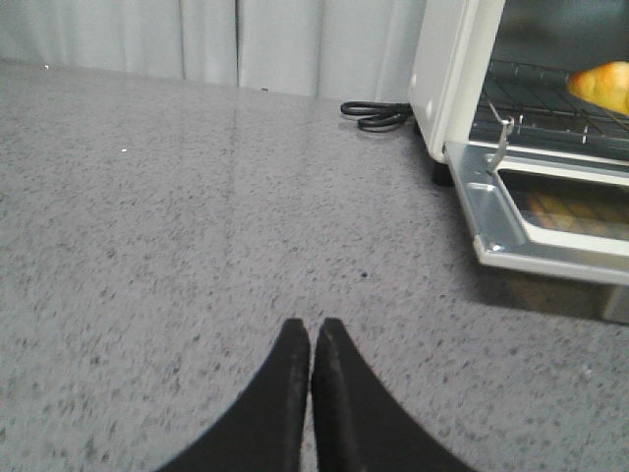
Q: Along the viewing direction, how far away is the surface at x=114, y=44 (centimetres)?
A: It's 63.0 cm away.
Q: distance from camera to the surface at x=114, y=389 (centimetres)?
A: I'd say 18.9 cm.
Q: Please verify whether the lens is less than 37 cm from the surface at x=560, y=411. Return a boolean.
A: True
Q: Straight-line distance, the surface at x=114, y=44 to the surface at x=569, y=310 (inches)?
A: roughly 23.7 in
